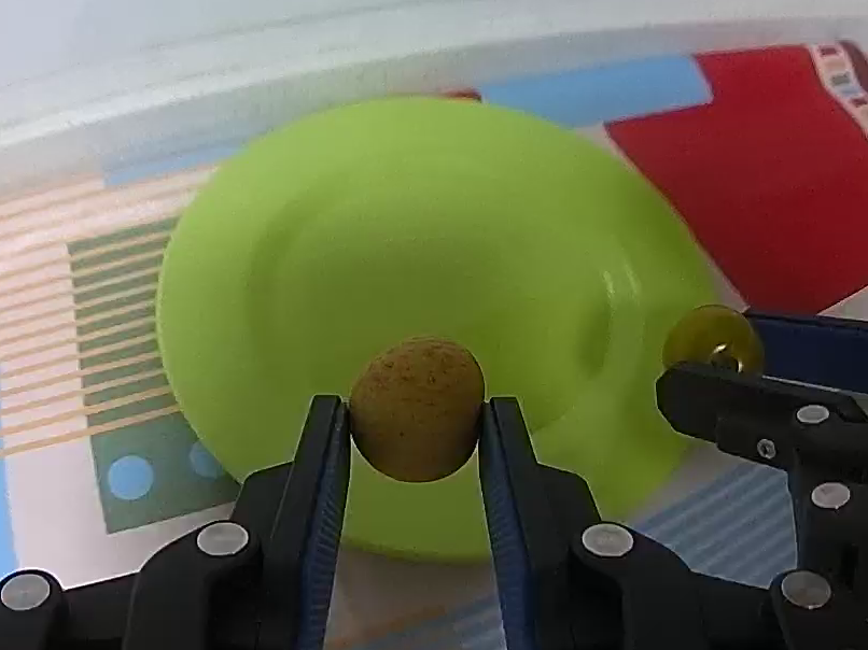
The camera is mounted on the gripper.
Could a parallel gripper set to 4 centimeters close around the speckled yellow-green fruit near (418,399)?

yes

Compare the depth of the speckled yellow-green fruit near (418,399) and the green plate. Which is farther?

the green plate

